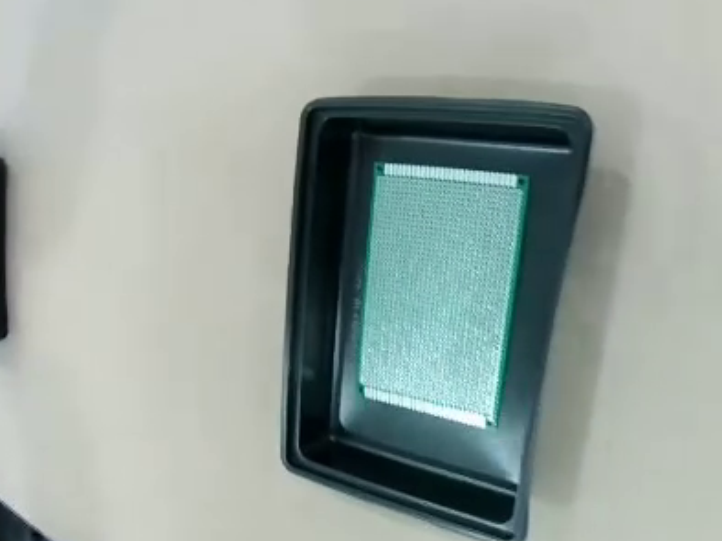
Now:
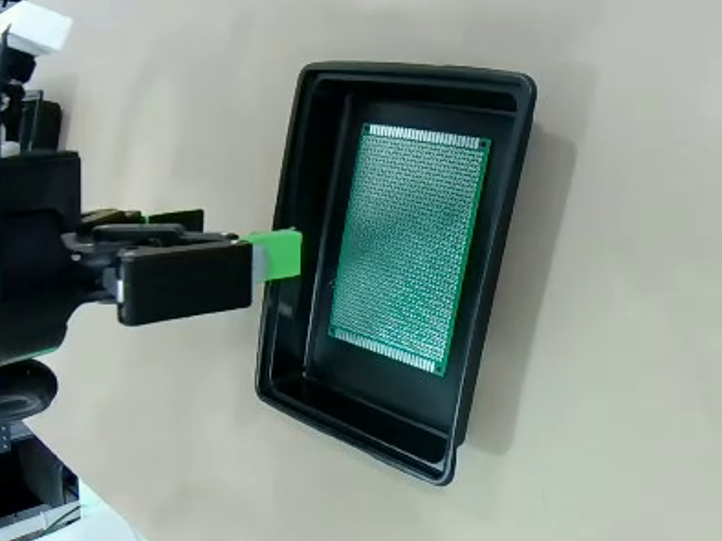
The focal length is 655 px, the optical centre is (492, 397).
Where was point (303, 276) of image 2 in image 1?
[323, 334]
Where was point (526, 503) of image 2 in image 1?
out of view
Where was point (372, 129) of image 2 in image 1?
[388, 169]
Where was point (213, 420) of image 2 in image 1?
[227, 492]
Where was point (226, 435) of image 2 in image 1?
[244, 506]
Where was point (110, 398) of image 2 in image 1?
[101, 474]
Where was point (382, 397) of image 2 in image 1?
[427, 456]
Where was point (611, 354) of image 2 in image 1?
[681, 394]
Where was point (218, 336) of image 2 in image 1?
[224, 402]
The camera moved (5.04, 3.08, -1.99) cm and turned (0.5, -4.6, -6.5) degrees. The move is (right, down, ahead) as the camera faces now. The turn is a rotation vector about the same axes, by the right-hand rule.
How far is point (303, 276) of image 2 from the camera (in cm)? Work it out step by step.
Match in image 1: (323, 334)
Lens distortion: too large to triangulate
Estimated depth ~ 35.3 cm
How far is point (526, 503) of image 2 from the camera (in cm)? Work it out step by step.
Match in image 1: out of view, so can't triangulate
Estimated depth ~ 32.3 cm
